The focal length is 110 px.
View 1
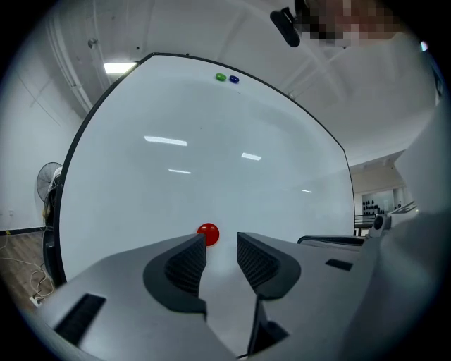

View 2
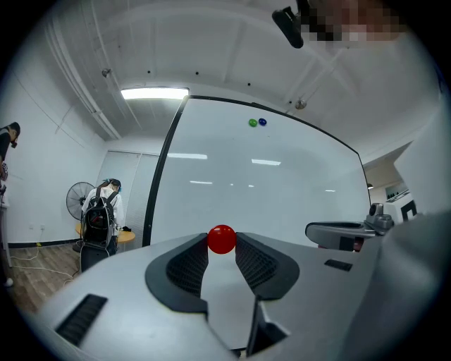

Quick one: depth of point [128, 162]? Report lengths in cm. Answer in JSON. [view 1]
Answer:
{"value_cm": 11.7}
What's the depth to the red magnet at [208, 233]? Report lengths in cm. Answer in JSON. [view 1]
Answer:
{"value_cm": 13.1}
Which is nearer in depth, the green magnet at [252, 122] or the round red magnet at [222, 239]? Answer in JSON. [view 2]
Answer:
{"value": "round red magnet"}
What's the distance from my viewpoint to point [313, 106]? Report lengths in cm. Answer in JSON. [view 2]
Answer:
{"value_cm": 176.3}
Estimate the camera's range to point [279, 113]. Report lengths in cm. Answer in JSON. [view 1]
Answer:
{"value_cm": 25.8}
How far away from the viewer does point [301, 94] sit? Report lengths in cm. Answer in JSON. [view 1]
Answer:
{"value_cm": 162.0}
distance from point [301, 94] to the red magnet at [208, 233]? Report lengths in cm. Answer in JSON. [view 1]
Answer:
{"value_cm": 297.2}
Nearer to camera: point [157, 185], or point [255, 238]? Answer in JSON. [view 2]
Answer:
{"value": "point [255, 238]"}
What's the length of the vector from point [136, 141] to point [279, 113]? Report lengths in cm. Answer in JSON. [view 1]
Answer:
{"value_cm": 34.5}
